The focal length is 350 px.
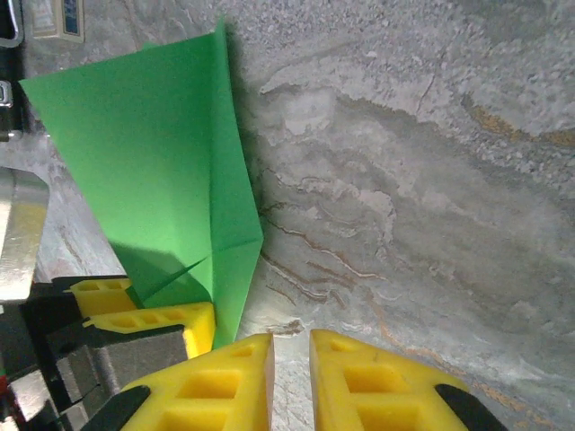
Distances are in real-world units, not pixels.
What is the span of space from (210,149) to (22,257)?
83 millimetres

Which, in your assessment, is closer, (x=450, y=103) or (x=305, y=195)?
(x=450, y=103)

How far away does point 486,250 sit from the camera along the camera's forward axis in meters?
0.10

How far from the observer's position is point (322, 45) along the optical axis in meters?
0.12

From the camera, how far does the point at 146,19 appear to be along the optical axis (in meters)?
0.20

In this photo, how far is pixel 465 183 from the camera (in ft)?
0.32

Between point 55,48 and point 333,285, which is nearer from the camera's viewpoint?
point 333,285

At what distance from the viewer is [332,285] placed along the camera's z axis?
13.4cm

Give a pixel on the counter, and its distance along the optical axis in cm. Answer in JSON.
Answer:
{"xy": [404, 180], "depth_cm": 11.0}

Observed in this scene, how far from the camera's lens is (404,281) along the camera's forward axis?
0.375 ft

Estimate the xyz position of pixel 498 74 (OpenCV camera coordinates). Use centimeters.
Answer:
(5.4, -3.6, 8.9)

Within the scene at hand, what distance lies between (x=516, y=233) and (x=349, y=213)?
5.1 centimetres

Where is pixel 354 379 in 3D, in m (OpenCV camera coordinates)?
(0.013, 0.034, 0.072)

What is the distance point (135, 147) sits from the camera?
0.481 feet

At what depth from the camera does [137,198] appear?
0.502 ft

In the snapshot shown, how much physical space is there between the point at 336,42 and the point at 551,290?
9.8 cm

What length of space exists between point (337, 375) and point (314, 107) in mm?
93

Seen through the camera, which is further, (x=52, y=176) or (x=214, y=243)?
(x=52, y=176)
